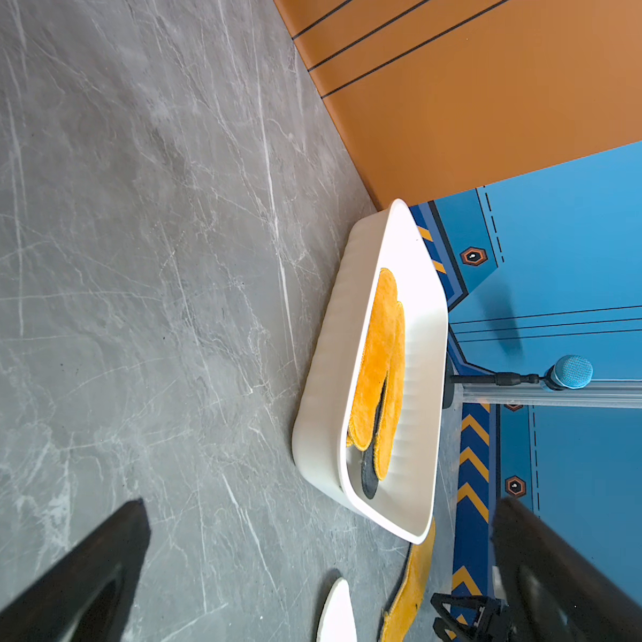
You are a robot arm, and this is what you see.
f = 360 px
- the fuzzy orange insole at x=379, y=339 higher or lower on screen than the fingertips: higher
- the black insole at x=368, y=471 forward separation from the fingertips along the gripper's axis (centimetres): 23.9
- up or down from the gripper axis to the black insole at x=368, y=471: down
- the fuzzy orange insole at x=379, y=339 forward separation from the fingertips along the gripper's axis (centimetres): 30.8
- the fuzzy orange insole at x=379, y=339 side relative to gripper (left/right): right
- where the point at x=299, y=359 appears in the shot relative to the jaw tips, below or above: above
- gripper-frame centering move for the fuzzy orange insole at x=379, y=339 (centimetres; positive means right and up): (6.6, -12.9)
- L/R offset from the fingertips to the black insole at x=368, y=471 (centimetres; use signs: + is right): 5.3
